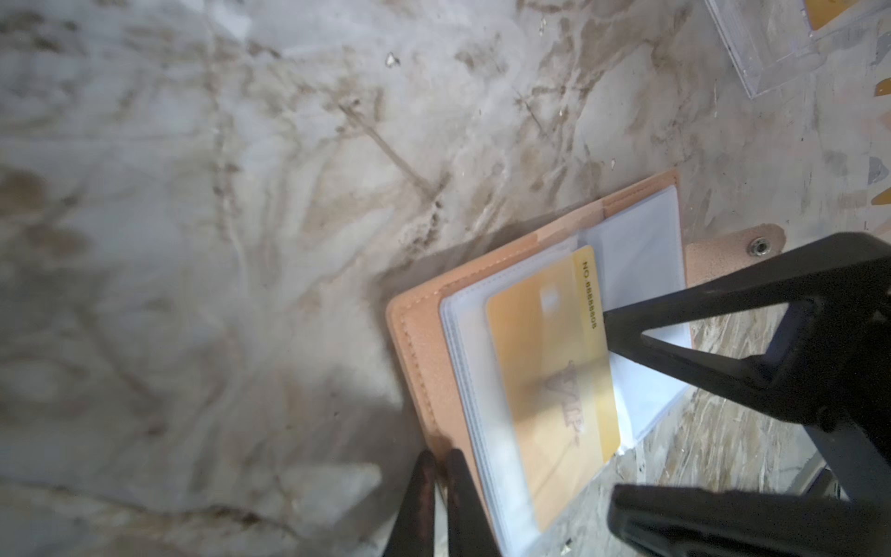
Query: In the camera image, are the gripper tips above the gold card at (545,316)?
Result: No.
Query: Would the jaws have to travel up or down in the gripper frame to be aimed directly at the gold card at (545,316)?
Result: Move the gripper up.
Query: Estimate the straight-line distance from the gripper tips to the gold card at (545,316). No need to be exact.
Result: The gold card at (545,316) is 6 cm away.
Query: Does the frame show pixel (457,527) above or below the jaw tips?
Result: Pixel (457,527) appears below the jaw tips in the frame.
